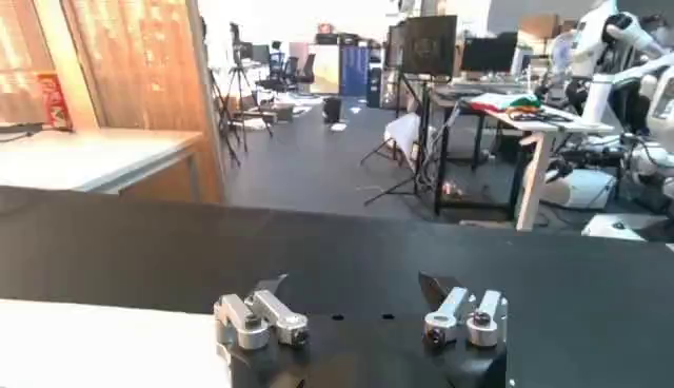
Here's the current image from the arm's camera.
**What depth would a depth sensor at the camera report for point (243, 176) in m?**
It's about 3.30 m away.

**What is the distance between the camera and point (615, 161) in m?**
Estimated at 1.27 m.

**Which one is more in the foreground, point (646, 159) or point (372, 16)?**
Point (646, 159), by the look of it.

**If I'm looking through this camera, how far away is point (494, 110) in m?**
Around 1.66 m.

